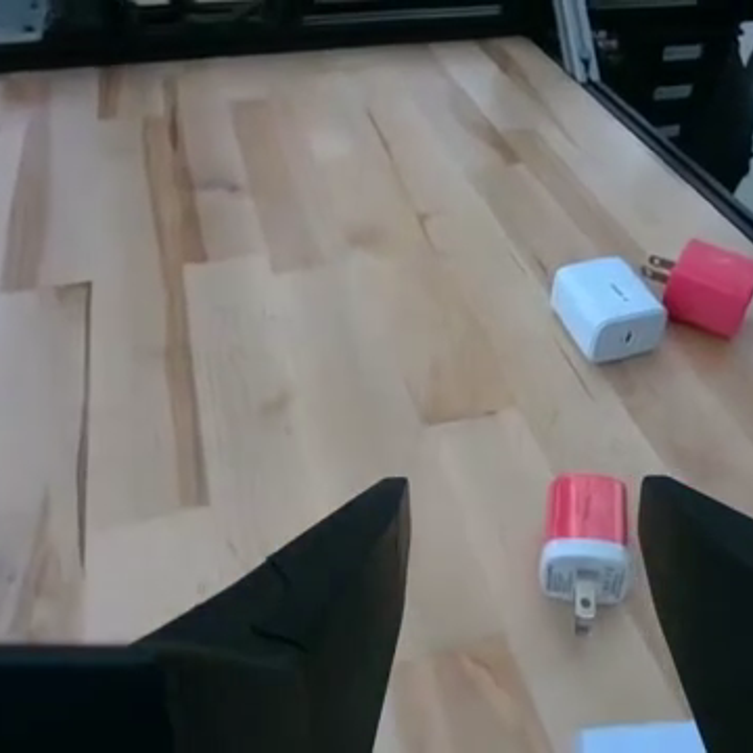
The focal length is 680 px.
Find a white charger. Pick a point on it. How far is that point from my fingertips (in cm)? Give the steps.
Where the fingertips would meet: at (531, 501), depth ≈ 11.0 cm
White charger: at (603, 302), depth ≈ 31.0 cm
Ahead = object depth - fingertip depth = 31.0 - 11.0 = 20.0 cm
Right of the fingertips ≈ 5.2 cm
Down from the fingertips ≈ -5.6 cm
Distance = √(ahead² + right² + down²) = √(20.0² + 5.2² + (-5.6)²) = 21.4 cm
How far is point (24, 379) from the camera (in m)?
0.292
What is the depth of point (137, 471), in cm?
26.3
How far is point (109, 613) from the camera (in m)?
0.223
